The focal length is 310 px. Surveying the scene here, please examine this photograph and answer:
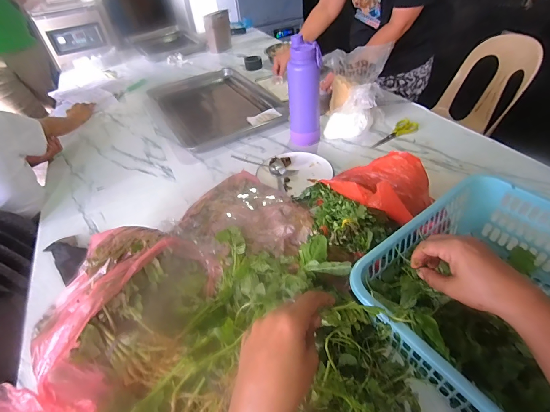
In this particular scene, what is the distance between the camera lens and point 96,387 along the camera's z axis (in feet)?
1.51

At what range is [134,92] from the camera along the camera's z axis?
1532 millimetres

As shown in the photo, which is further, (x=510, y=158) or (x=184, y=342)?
(x=510, y=158)

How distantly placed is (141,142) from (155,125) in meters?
0.13

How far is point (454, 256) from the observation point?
0.36m

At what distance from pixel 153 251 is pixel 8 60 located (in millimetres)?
1984

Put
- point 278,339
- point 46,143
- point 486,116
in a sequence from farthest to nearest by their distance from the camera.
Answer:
1. point 486,116
2. point 46,143
3. point 278,339

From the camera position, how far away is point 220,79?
147.6 cm

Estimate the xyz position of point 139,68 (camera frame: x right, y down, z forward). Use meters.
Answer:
(-0.767, -0.775, 1.752)

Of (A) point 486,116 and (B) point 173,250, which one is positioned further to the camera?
(A) point 486,116

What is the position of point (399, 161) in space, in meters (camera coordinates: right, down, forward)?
(0.264, -0.094, 0.660)

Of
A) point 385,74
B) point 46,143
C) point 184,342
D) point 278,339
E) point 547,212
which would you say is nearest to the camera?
point 278,339

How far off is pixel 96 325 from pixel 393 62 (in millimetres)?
1234

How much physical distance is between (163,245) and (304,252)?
242 millimetres

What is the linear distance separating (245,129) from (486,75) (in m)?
1.11

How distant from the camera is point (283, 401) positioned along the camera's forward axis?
261 millimetres

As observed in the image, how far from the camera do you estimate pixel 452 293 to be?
361mm

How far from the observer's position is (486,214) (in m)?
0.61

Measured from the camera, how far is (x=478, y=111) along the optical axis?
144.4cm

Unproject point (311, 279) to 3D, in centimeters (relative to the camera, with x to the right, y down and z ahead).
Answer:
(5.9, 11.9, 49.8)

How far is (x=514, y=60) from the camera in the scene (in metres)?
1.25

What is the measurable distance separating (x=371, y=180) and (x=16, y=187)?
90.8 centimetres

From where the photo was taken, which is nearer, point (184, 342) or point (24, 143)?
point (184, 342)
